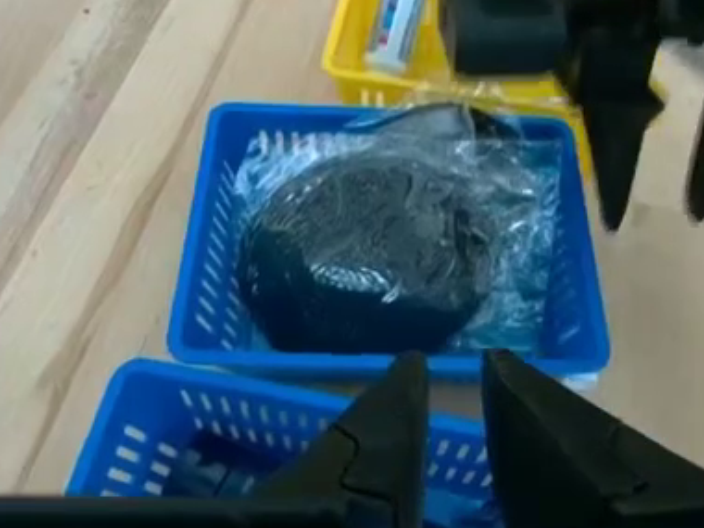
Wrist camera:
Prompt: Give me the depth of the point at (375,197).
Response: ~22.0 cm

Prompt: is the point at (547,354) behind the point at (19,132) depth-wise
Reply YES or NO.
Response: NO

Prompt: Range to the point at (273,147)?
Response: ~24.6 cm

